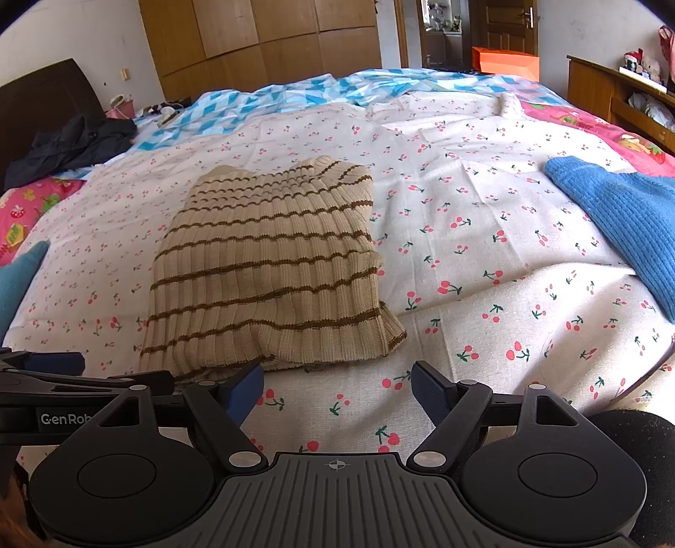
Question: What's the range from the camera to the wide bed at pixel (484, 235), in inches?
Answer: roughly 10 in

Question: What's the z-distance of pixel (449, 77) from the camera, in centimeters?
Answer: roughly 90 cm

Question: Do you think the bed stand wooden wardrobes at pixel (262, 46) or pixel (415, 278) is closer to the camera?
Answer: pixel (415, 278)

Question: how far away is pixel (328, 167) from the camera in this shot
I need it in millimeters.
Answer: roughly 315 mm

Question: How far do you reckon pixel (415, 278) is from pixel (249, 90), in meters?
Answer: roughly 2.37 m

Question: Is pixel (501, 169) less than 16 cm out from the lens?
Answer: nope

